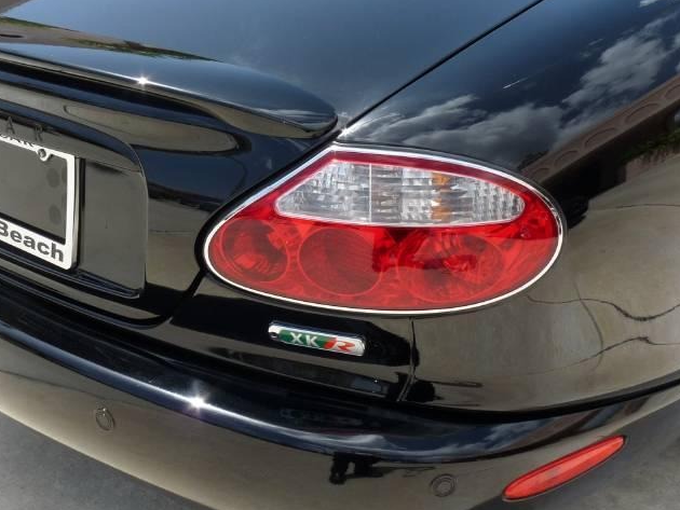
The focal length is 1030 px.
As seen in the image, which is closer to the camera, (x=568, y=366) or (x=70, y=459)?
(x=568, y=366)

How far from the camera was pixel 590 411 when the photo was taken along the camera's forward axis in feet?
5.08

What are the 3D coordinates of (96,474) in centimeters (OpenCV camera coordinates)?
(-55, 50, 233)

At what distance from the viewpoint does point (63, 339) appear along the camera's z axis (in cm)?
164

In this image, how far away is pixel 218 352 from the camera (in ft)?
4.97

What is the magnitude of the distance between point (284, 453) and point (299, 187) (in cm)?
37

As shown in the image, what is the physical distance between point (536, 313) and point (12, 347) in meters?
0.85

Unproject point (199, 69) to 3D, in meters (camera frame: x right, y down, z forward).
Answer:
(-0.20, -0.27, 1.46)

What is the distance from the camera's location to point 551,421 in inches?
59.3

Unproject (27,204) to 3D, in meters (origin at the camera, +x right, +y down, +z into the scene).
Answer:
(-0.52, -0.08, 1.70)

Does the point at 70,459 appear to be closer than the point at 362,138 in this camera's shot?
No

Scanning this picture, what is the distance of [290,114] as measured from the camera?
1382mm

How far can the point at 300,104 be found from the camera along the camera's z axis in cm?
140

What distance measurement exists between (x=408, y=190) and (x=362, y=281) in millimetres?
143

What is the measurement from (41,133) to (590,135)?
823mm

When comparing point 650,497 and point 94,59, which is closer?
point 94,59

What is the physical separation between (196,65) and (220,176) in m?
0.18

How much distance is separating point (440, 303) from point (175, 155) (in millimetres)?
424

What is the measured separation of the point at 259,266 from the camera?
144cm

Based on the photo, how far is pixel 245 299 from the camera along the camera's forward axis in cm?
147

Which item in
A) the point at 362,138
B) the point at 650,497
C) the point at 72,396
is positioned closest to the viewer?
the point at 362,138

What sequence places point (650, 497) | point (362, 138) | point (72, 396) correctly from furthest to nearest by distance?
point (650, 497) → point (72, 396) → point (362, 138)

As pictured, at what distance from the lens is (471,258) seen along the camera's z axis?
54.7 inches
